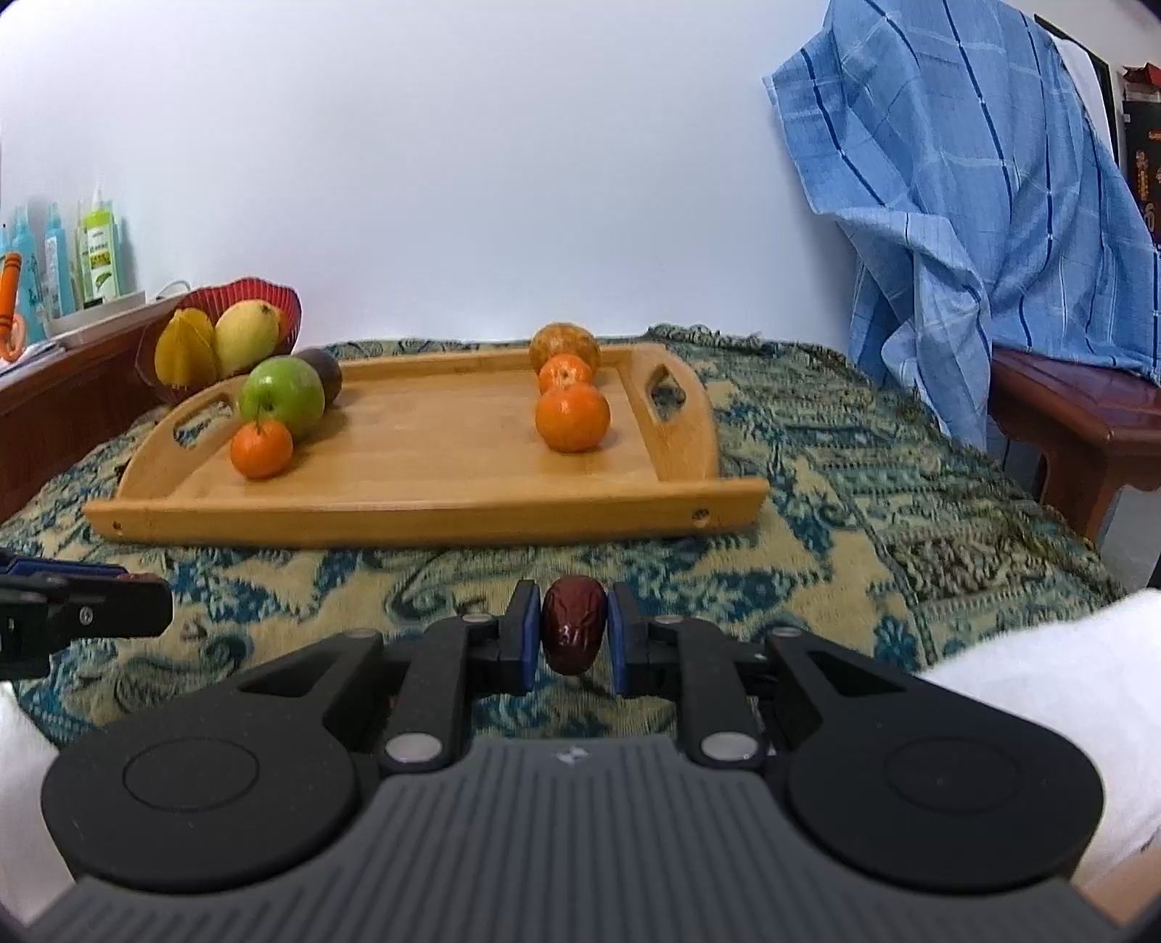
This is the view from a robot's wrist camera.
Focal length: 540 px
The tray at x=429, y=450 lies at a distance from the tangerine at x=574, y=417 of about 91 mm.
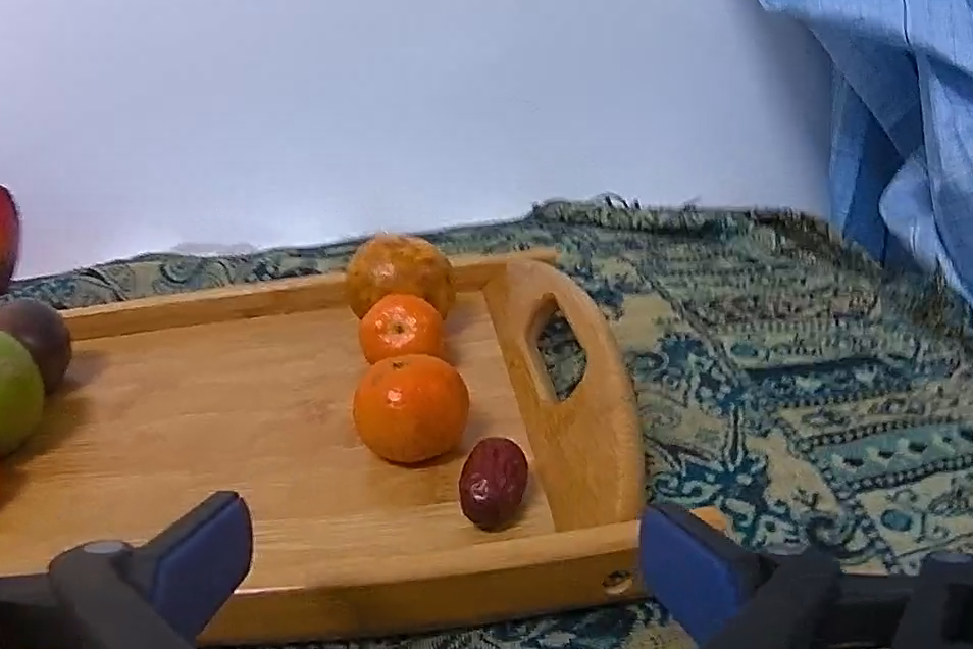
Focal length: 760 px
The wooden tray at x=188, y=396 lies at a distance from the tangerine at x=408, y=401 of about 131 mm.
